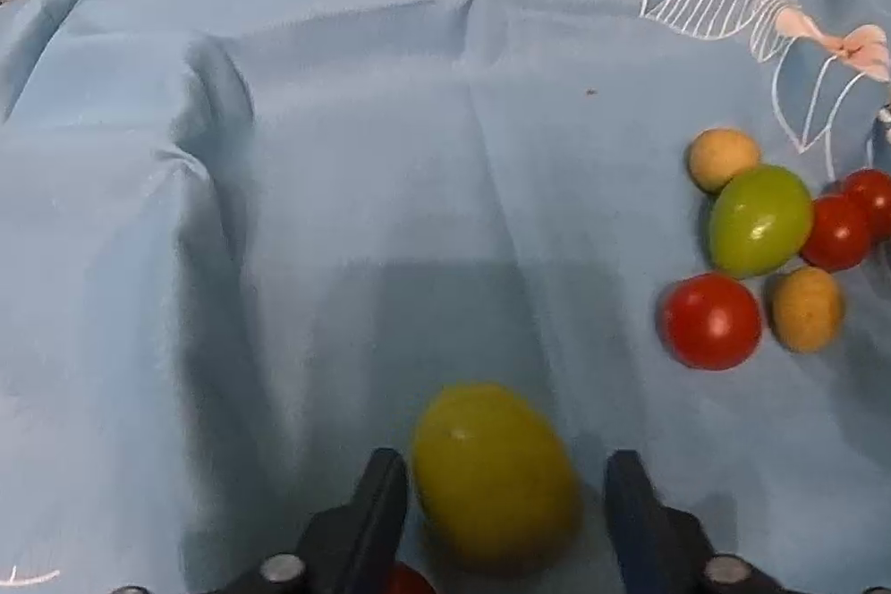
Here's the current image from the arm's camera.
toward the blue floral cloth near (335, 145), the camera-relative depth direction for the yellow-green fruit near (496, 485): farther
the on-screen vertical direction for getting the yellow-green fruit near (496, 485) to the blue floral cloth near (335, 145) is up
Since the blue floral cloth near (335, 145) won't move, the yellow-green fruit near (496, 485) must go to the left in the image to meet it.
